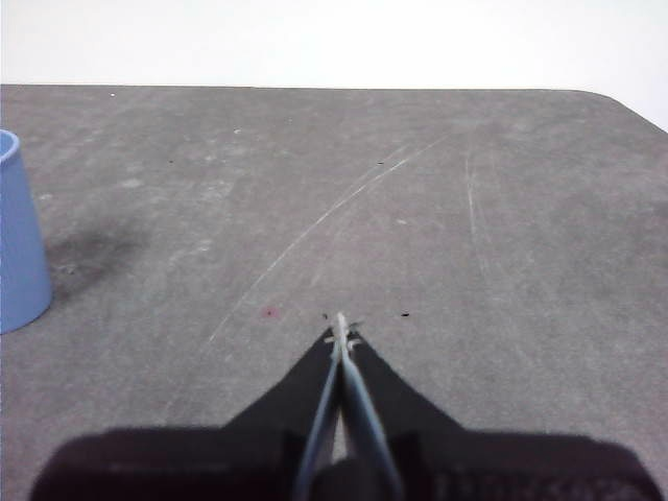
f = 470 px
From the viewpoint, pixel 340,88 is farther than the cup at pixel 20,239 by approximately 18 inches.
Along the camera's viewing axis, pixel 429,285 is 13 inches out.
In this image, the depth of pixel 159,249 is roughly 14 inches.
Pixel 333,432 appears at a camera distance of 4 inches.
Of pixel 67,295 and pixel 564,409, the lower depth value goes to pixel 564,409.
The depth of pixel 198,409 is 10 inches.
